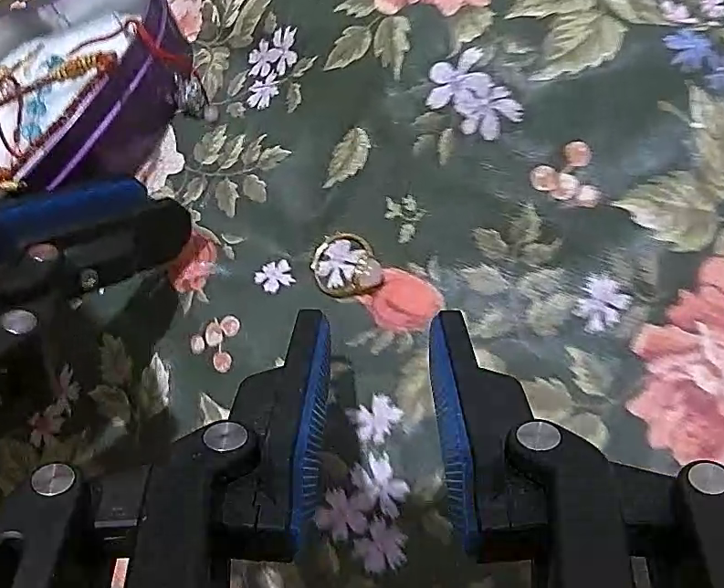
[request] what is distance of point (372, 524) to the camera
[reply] The camera is 13.2 centimeters from point (372, 524).
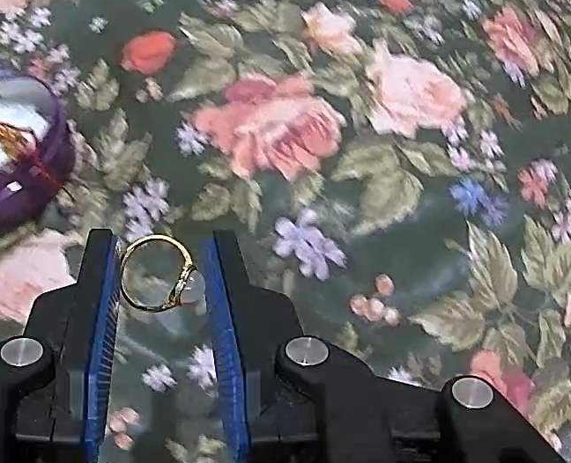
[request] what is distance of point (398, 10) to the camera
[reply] The camera is 33.2 centimeters from point (398, 10).
